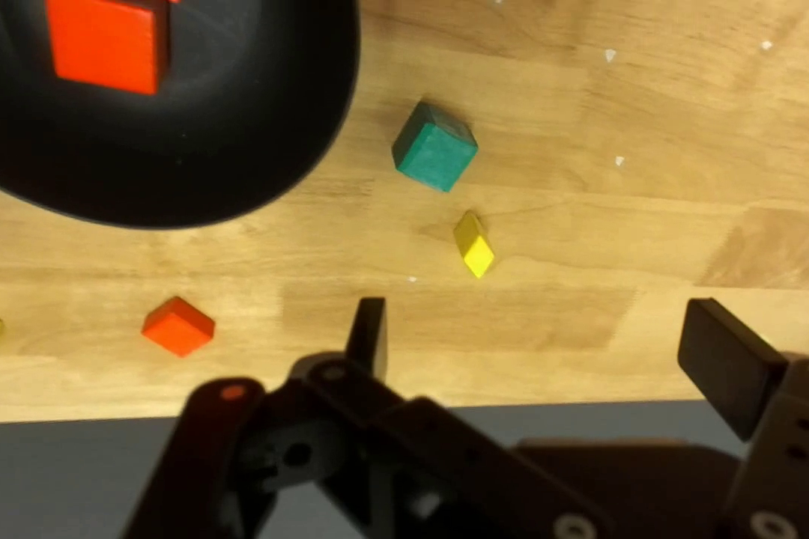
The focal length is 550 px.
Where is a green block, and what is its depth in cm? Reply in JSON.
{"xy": [440, 153], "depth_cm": 29.1}
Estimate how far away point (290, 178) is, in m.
0.240
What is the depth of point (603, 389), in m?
0.511
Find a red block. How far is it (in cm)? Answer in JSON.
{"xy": [177, 327], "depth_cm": 34.4}
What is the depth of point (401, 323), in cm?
40.4
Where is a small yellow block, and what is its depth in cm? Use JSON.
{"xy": [475, 242], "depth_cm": 33.2}
